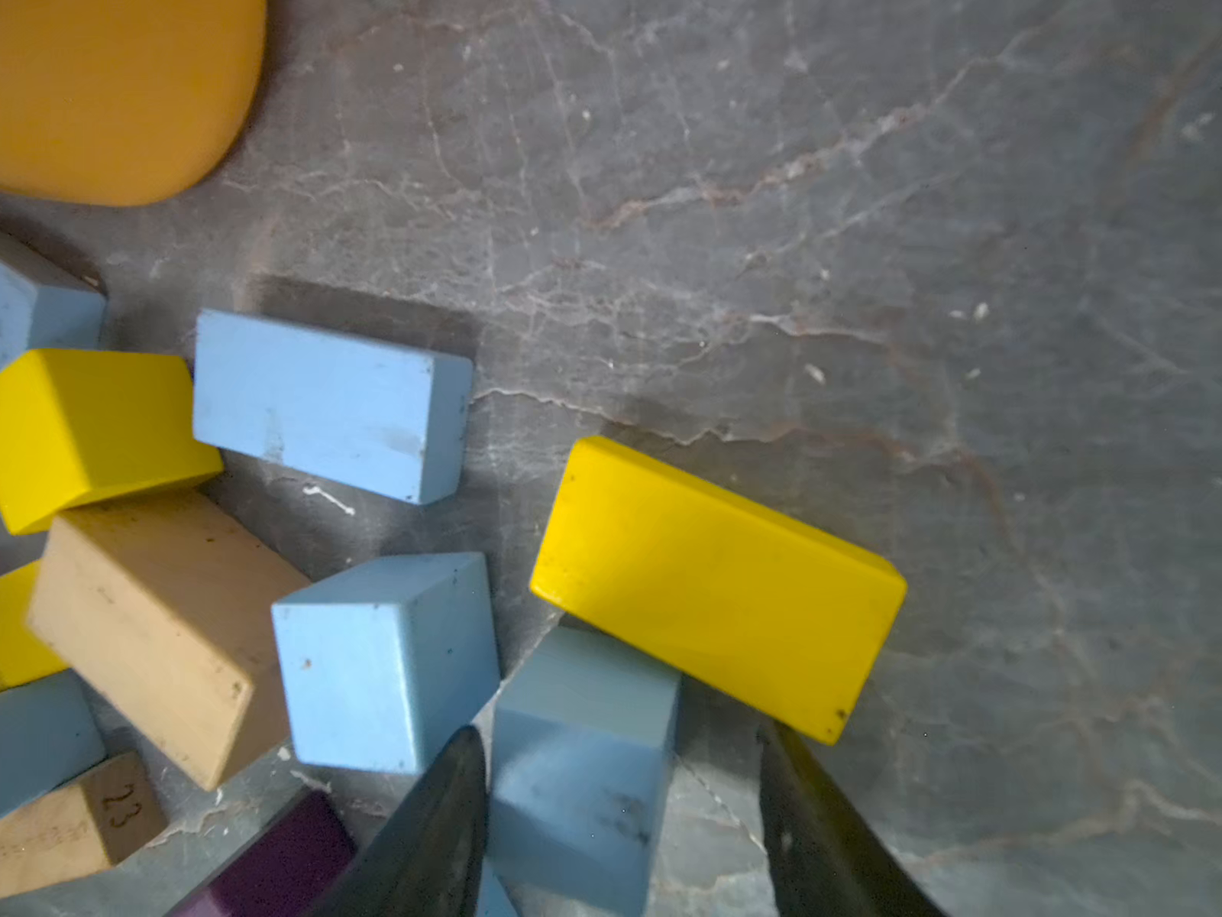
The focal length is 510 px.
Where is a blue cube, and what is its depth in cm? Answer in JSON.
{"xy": [578, 795], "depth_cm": 8.4}
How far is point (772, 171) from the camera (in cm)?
9.4
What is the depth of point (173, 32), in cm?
9.4
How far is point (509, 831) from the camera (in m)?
0.09
